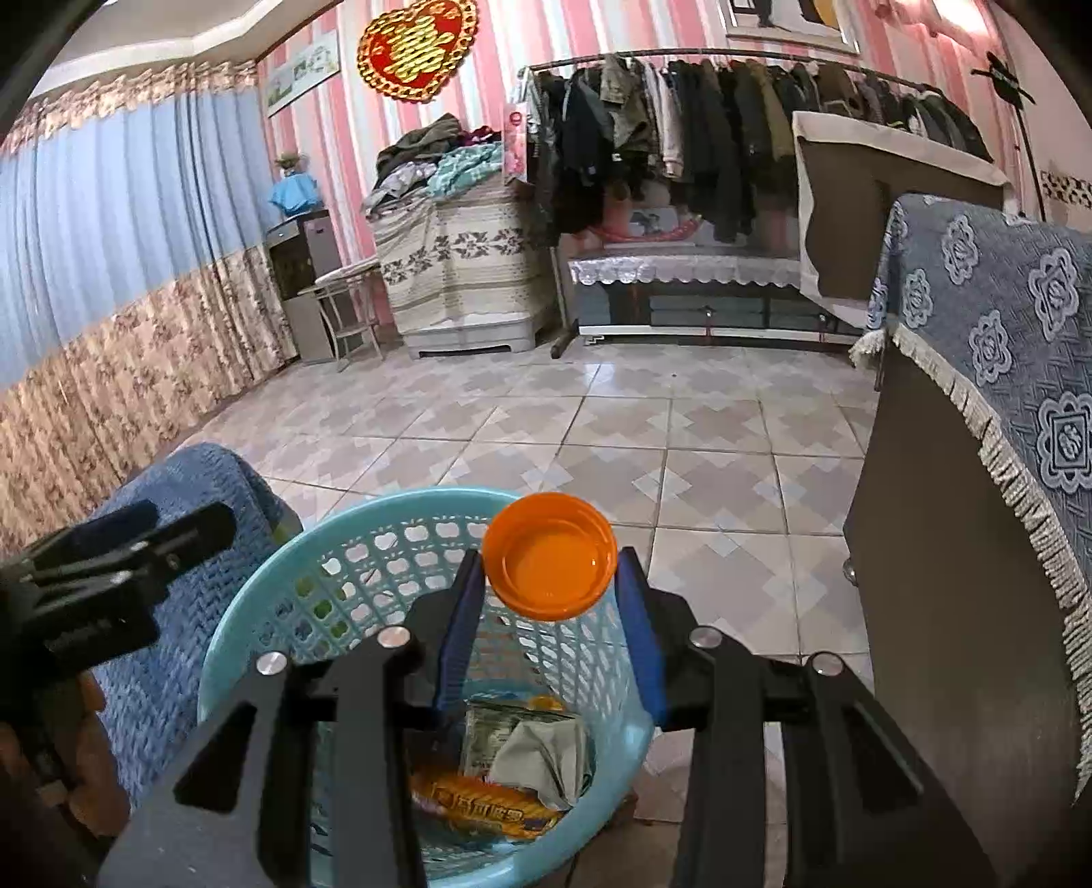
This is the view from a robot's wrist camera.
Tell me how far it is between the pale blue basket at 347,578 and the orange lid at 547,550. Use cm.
The distance is about 21.1 centimeters.
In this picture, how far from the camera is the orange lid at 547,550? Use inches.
About 4.9 inches from the camera.
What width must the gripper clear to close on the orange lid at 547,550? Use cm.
Maybe 3.9 centimeters.
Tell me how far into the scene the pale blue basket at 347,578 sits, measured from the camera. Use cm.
Estimated at 26.6 centimeters.
